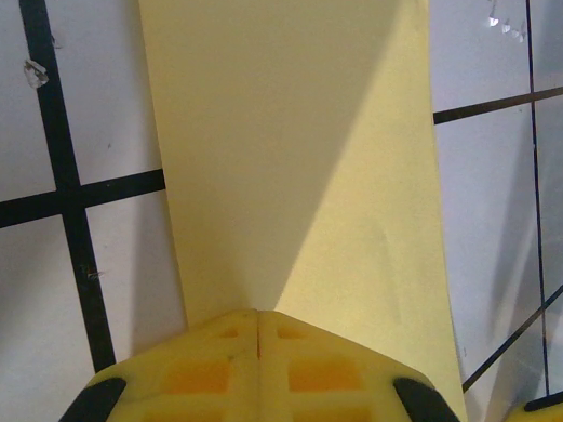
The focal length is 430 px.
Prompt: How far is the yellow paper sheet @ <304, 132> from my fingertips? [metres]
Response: 0.048

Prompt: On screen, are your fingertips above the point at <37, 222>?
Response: no

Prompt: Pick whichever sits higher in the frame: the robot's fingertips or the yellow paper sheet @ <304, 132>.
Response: the yellow paper sheet @ <304, 132>

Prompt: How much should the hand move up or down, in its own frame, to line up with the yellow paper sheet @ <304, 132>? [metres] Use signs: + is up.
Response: 0.036

